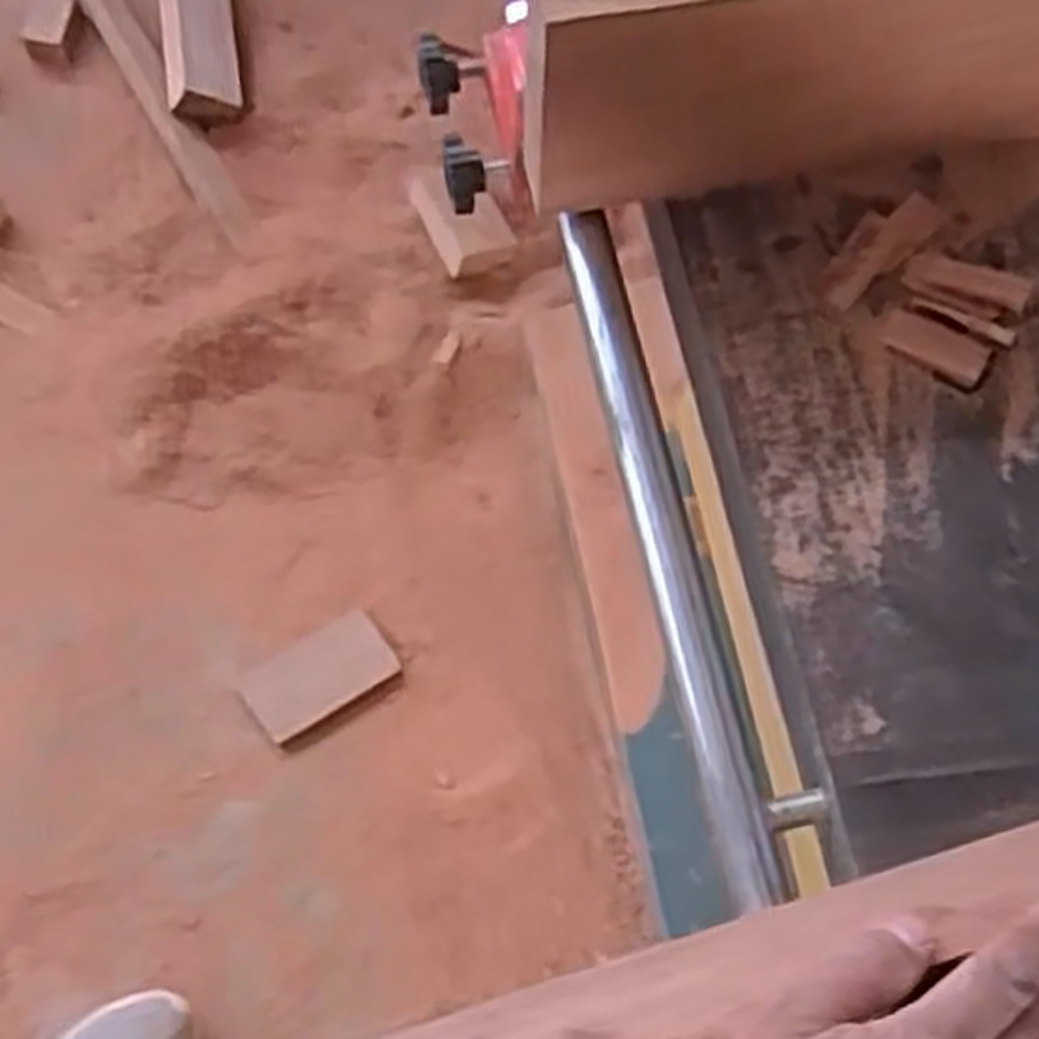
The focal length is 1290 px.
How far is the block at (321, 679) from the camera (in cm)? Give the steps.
Edge pixels: (254, 722), (388, 639)
Actual size: about 16.3 cm
Size in pixels = sqrt((388 - 254)^2 + (722 - 639)^2) = 158 px
Depth = focal length * actual size / size in pixels = 1290 * 16.3 / 158 = 133.1 cm
